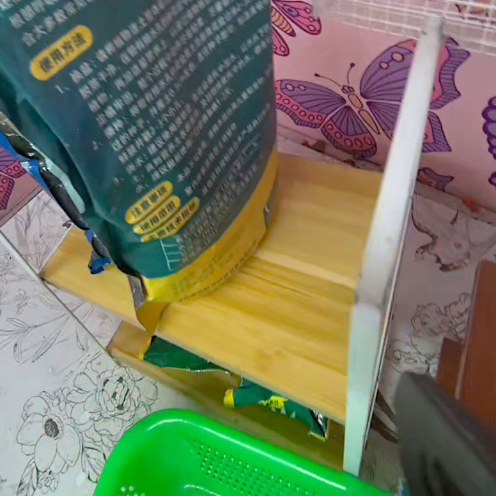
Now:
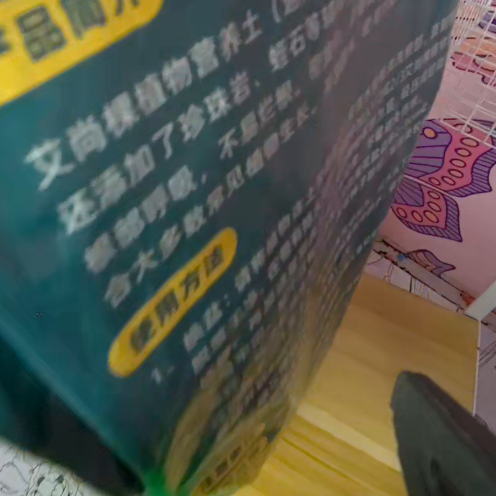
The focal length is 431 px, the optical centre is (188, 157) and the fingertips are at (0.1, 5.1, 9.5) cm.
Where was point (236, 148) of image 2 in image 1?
out of view
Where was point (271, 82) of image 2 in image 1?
out of view
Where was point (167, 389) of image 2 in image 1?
[68, 99]
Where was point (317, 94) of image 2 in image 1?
out of view
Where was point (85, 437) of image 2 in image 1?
[28, 106]
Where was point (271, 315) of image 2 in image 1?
[134, 87]
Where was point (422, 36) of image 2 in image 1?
out of view
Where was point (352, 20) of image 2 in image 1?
out of view
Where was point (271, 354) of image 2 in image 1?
[148, 119]
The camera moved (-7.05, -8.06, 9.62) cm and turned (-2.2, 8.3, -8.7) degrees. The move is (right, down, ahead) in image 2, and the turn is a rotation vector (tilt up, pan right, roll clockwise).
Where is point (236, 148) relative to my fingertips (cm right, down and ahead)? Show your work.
In image 1: out of view, so can't triangulate
Depth: about 7.5 cm
Right of the camera = (x - centre x) * depth / focal length = (236 - 188) * 7.5 / 431 = 0.8 cm
Down from the camera = (y - centre y) * depth / focal length = (148 - 157) * 7.5 / 431 = -0.2 cm
From the fingertips = (right, down, depth) - fingertips = (0.8, -0.2, 7.5) - (0.1, 5.1, 9.5) = (0.7, -5.3, -2.0) cm
Would the fingertips close on that exact spot? no
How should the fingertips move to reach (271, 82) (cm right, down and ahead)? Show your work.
In image 1: out of view, so can't triangulate
Depth: about 7.7 cm
Right of the camera = (x - centre x) * depth / focal length = (271 - 188) * 7.7 / 431 = 1.5 cm
Down from the camera = (y - centre y) * depth / focal length = (82 - 157) * 7.7 / 431 = -1.3 cm
From the fingertips = (right, down, depth) - fingertips = (1.5, -1.3, 7.7) - (0.1, 5.1, 9.5) = (1.4, -6.4, -1.8) cm
Would the fingertips close on that exact spot? no
